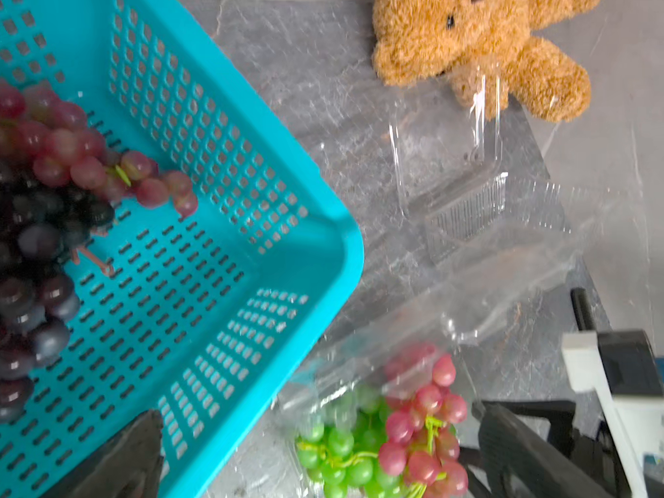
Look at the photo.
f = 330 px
Q1. How much should the end effector move right or left, up or down, and forward or back to get to the brown teddy bear @ (457,17)? No need to be exact.
A1. Right 14 centimeters, up 13 centimeters, forward 34 centimeters.

Q2. How far left or right should I steer the arm to line up with the teal basket @ (218,303)? No need to be exact.
A2. Left 8 centimeters.

Q3. Question for the scene: gripper goes 10 centimeters ahead in its facing direction — is the teal basket @ (218,303) still beyond it?
A3. Yes.

